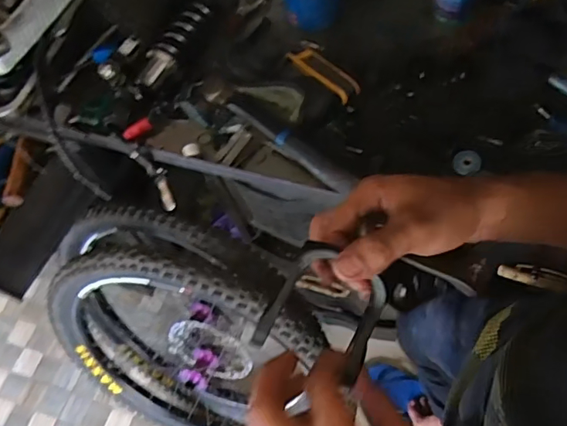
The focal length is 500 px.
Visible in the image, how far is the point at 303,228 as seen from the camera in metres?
0.860

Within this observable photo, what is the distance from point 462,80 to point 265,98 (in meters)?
0.288

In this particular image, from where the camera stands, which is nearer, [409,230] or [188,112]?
[409,230]

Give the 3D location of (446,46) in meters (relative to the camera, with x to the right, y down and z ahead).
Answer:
(0.248, -0.255, 0.721)

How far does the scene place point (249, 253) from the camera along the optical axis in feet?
3.081

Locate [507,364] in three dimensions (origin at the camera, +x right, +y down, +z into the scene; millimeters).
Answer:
(188, 127, 401)

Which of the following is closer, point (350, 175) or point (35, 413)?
point (350, 175)

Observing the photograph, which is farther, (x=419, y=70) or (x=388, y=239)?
(x=419, y=70)

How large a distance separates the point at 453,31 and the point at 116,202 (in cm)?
69.6

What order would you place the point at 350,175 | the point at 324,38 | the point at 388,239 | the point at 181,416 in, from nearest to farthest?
the point at 388,239
the point at 350,175
the point at 324,38
the point at 181,416

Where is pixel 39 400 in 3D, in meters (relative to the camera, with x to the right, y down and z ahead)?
(-0.669, 0.522, 1.522)

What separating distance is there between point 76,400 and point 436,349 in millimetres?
1199

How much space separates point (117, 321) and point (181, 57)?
2.742ft

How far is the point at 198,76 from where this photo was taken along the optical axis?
775 mm

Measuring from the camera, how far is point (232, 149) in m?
0.721

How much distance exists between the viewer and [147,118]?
29.25 inches

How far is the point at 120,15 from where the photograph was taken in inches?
28.99

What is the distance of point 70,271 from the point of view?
100.9cm

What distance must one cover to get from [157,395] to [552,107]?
1149 millimetres

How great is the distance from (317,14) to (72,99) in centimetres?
39.4

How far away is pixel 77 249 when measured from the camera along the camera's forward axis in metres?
1.154

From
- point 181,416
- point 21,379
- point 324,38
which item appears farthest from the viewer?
point 21,379

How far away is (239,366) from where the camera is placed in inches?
46.75
